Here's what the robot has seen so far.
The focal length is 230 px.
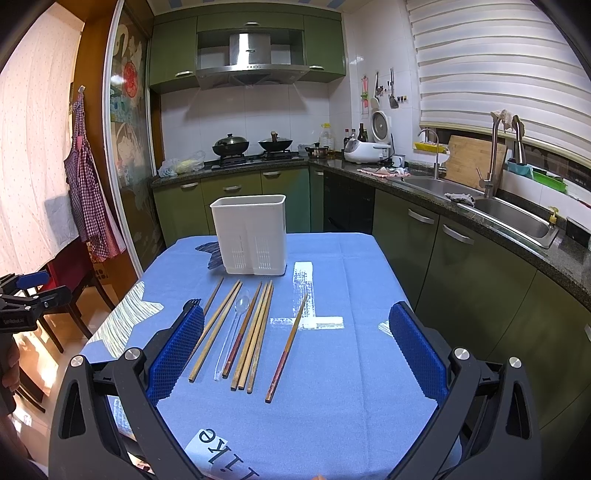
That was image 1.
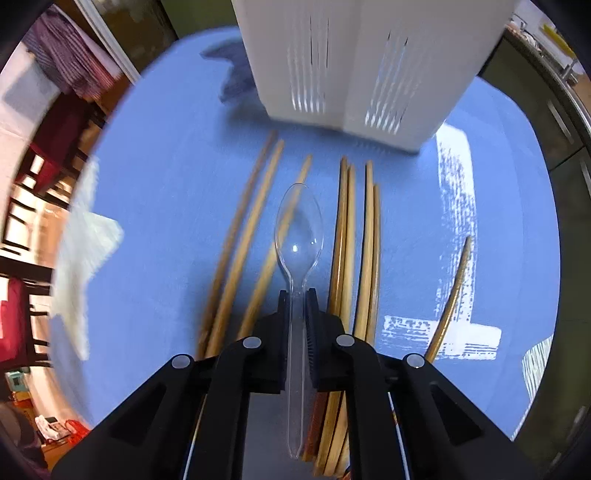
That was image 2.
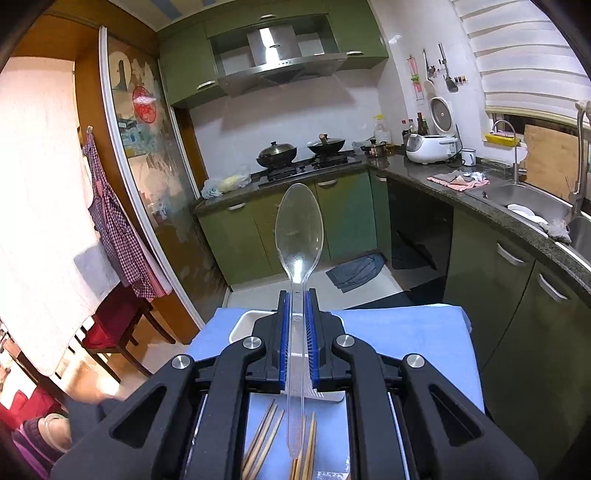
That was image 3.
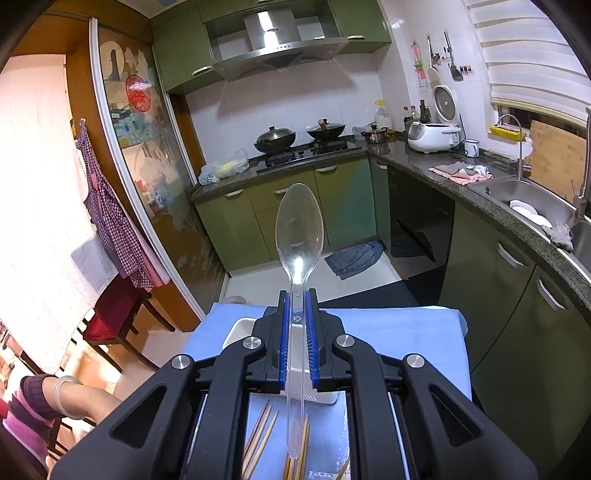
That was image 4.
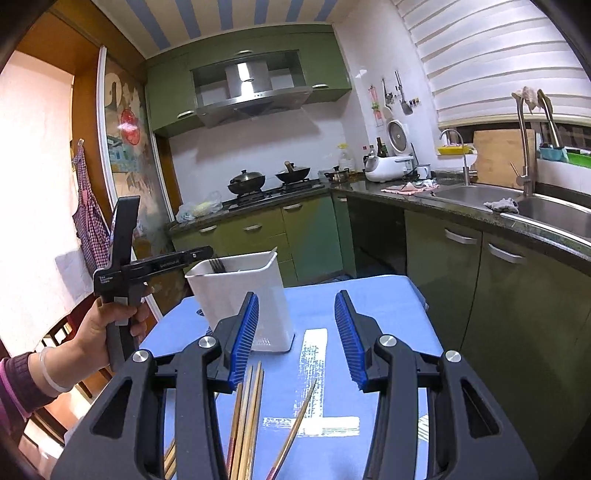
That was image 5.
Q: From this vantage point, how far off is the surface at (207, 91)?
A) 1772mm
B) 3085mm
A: A
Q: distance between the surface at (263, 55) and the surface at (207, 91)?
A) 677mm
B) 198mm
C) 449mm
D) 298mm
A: A
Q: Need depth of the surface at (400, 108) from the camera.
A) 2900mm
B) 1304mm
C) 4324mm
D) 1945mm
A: B
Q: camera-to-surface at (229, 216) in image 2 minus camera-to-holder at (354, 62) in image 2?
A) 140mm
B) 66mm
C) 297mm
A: B
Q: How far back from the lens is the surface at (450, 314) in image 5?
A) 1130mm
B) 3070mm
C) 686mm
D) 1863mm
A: C
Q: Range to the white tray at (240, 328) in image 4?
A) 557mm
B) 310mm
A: B
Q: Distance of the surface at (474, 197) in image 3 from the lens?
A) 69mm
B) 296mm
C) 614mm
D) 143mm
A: C
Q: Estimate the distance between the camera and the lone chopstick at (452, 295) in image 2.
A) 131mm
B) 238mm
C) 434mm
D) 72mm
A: A
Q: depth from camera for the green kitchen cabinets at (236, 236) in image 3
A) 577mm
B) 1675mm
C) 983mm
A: B
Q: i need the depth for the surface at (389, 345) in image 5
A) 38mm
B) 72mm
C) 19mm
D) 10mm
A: B
